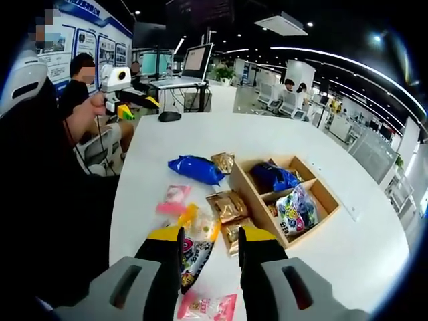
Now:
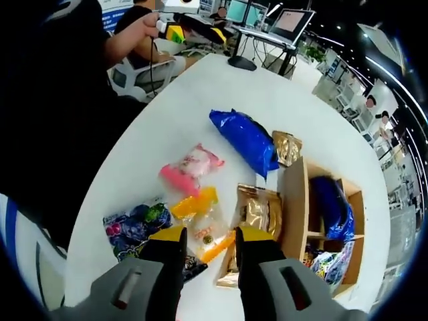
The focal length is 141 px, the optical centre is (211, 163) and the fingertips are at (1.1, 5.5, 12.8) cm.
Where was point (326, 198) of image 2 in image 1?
[262, 175]
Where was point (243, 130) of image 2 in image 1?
[192, 165]
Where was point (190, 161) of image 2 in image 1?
[172, 194]
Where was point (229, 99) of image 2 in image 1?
[172, 148]
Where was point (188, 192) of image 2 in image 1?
[180, 211]
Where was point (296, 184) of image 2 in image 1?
[240, 179]
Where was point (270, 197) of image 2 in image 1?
[228, 193]
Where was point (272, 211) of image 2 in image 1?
[233, 199]
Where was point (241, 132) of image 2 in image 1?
[191, 166]
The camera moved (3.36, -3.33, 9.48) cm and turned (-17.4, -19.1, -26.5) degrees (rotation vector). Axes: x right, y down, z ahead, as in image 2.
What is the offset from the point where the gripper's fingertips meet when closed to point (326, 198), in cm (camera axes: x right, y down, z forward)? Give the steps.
Same point in image 1: (262, 175)
Lens distortion: too large to triangulate
Depth ≈ 13.4 cm
Right of the camera ≈ 15.1 cm
Down from the camera ≈ 4.7 cm
Offset = (right, down, depth) − fingertips = (15.1, 4.7, 13.4) − (1.1, 5.5, 12.8) = (14.0, -0.8, 0.6) cm
Would the fingertips close on that exact spot? no
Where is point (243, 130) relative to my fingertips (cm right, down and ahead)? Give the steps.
Same point in image 1: (192, 165)
Lens distortion: small
With the camera's turn undone = (192, 165) rotated by (17.4, 19.1, 26.5) degrees = (250, 124)
Shift in x = 250 − 243 = 7 px, too small to triangulate
Depth ≈ 17.1 cm
Right of the camera ≈ 4.0 cm
Down from the camera ≈ -4.1 cm
Offset = (right, down, depth) − fingertips = (4.0, -4.1, 17.1) − (1.1, 5.5, 12.8) = (2.9, -9.6, 4.3) cm
Would the fingertips close on that exact spot? no
